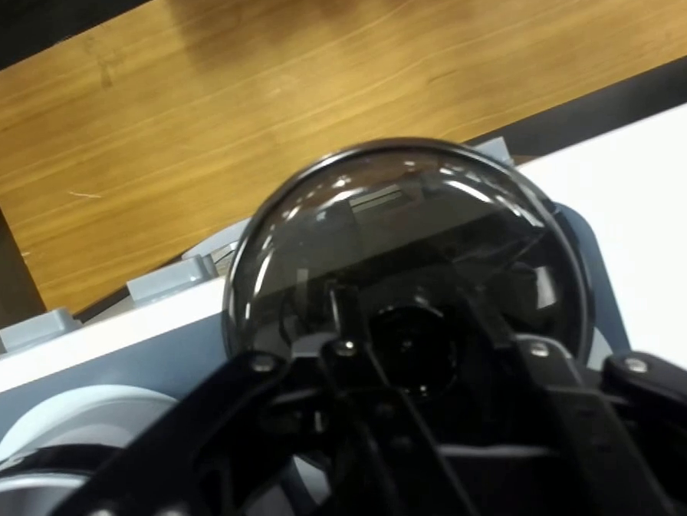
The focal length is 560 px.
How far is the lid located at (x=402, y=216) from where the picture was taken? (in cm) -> Approximately 18.1 cm.
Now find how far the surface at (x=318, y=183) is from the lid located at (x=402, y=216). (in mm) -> Approximately 30 mm.
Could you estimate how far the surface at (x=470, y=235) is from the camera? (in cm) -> Approximately 18.0 cm.
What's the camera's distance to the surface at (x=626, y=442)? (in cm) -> Approximately 9.3 cm.
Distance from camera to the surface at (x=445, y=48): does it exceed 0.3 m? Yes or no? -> Yes.
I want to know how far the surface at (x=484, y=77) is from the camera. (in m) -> Approximately 0.674 m.
